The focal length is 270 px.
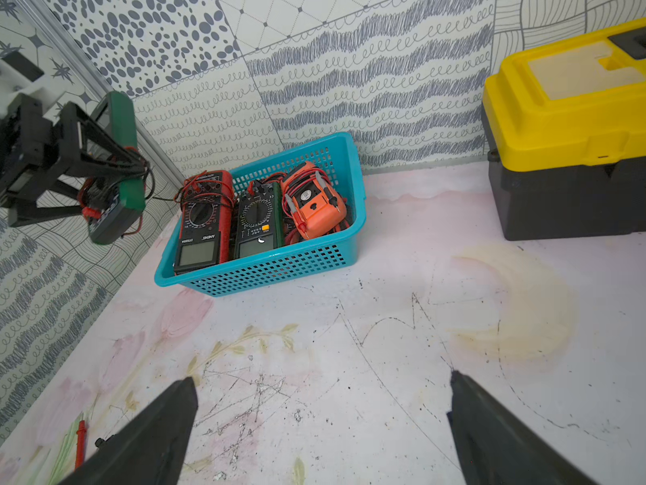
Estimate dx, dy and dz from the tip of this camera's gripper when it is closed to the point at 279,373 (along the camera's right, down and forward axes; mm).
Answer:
(-60, 120, 283)

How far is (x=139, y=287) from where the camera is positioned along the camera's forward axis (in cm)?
61.1

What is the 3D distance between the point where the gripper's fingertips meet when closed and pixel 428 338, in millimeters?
287

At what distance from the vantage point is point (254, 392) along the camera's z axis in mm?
374

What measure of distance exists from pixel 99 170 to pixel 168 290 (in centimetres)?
37.4

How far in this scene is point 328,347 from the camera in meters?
0.379

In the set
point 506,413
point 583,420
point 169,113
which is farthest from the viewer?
point 169,113

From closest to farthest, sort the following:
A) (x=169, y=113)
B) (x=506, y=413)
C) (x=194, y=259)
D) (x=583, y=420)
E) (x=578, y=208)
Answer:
(x=506, y=413)
(x=583, y=420)
(x=578, y=208)
(x=194, y=259)
(x=169, y=113)

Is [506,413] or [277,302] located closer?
[506,413]

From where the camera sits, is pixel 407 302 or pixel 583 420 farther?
pixel 407 302

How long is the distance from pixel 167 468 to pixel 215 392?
14.02 inches

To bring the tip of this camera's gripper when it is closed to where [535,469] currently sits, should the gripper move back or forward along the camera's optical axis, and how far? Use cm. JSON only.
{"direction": "back", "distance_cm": 3.4}

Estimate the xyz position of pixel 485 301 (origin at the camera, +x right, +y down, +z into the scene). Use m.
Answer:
(0.204, 0.069, 0.348)

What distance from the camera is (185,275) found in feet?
1.338

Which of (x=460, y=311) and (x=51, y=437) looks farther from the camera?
(x=51, y=437)

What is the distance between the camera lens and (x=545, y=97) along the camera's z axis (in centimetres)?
26.9

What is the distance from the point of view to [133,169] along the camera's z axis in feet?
0.935

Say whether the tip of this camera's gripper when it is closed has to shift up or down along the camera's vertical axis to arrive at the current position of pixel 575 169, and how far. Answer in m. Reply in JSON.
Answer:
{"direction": "up", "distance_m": 0.117}

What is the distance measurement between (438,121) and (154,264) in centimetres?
68.5

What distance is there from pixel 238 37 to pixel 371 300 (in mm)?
491

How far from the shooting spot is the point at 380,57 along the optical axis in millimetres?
454

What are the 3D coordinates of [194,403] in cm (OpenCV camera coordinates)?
(-4.8, 5.5, 10.0)

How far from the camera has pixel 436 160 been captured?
561mm

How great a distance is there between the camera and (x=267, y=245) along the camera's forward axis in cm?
43.9

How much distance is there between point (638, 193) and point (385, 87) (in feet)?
1.185

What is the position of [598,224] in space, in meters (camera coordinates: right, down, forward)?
(0.331, -0.020, 0.332)

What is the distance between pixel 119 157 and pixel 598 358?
0.528 metres
